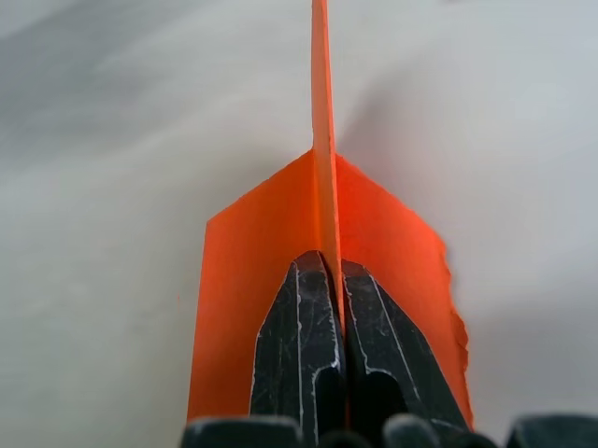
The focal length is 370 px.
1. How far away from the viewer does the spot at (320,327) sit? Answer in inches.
2.6 inches
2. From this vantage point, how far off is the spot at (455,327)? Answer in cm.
11.2 centimetres
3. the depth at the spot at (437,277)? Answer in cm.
12.2 centimetres
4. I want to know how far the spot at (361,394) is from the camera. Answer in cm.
6.1 centimetres
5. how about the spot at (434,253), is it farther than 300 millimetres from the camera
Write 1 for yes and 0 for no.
0
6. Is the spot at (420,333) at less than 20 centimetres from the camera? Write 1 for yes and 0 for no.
1
